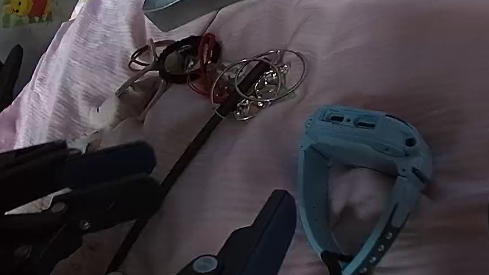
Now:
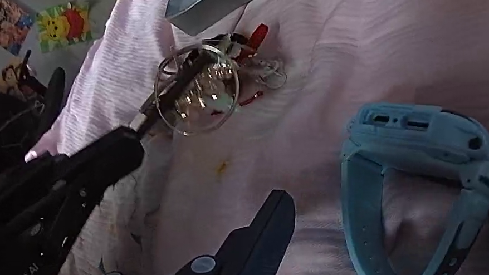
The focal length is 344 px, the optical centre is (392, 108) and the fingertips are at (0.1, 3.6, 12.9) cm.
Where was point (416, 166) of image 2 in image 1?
[361, 158]
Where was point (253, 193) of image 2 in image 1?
[219, 178]
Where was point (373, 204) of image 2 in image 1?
[321, 188]
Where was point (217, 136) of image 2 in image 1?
[187, 124]
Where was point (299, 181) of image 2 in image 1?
[259, 167]
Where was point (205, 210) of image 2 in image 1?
[173, 189]
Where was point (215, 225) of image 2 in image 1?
[182, 203]
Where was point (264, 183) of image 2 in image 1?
[229, 167]
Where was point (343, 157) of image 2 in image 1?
[300, 148]
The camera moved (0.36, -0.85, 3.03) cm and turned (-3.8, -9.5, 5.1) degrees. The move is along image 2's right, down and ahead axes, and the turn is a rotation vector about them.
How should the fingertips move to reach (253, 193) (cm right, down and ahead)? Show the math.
Same point in image 1: (219, 178)
Lens distortion: too large to triangulate
Depth ≈ 13.5 cm
Right of the camera ≈ -5.9 cm
Down from the camera ≈ 3.6 cm
Offset = (right, down, depth) - fingertips = (-5.9, 3.6, 13.5) - (0.1, 3.6, 12.9) = (-6.0, 0.0, 0.6) cm
Between the fingers? no
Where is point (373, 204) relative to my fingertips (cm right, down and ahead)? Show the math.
Same point in image 1: (321, 188)
Lens distortion: small
With the camera's turn undone = (321, 188) rotated by (3.8, 9.5, -5.1) degrees = (386, 166)
Disparity in y = 166 - 204 = -38 px
Pixels from centre = 166 - 108 = 58 px
Depth = (focal length · move down - pixels from centre · move ahead) / disparity = (344 · (-0.85) - 58 · 3.03) / (-38) = (-292.4 - 175.74) / (-38) = -468.14 / (-38) = 12.3 cm
Right of the camera = (x - centre x) · depth / focal length = (373 - 392) · 12.3 / 344 = -0.7 cm
Down from the camera = (y - centre y) · depth / focal length = (204 - 108) · 12.3 / 344 = 3.4 cm
Offset = (right, down, depth) - fingertips = (-0.7, 3.4, 12.3) - (0.1, 3.6, 12.9) = (-0.8, -0.2, -0.6) cm
Between the fingers? yes
